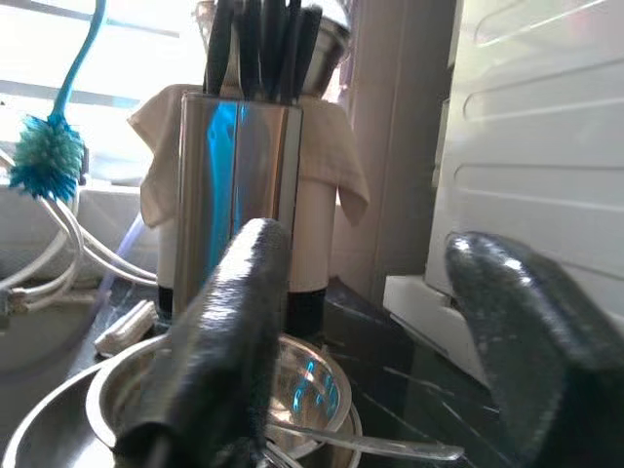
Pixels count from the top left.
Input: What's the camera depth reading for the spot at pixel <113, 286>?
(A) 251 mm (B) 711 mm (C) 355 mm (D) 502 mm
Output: D
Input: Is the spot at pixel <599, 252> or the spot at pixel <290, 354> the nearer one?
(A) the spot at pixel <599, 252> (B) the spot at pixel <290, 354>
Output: B
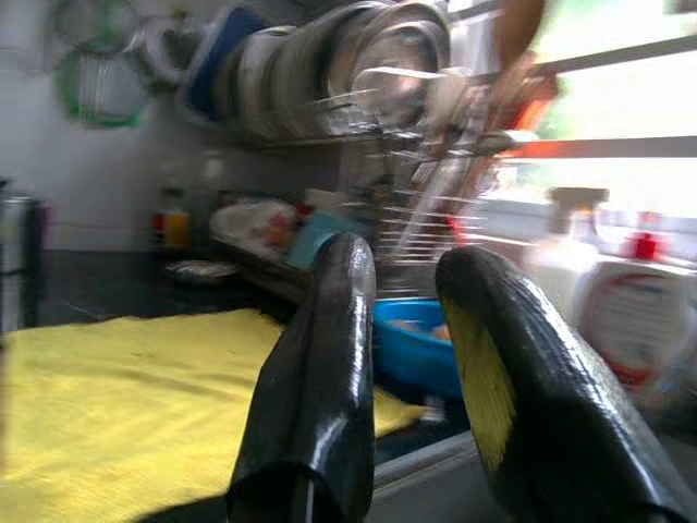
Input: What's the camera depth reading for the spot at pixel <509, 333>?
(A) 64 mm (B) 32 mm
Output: A
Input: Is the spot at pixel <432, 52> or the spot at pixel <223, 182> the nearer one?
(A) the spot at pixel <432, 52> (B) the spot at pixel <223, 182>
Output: A
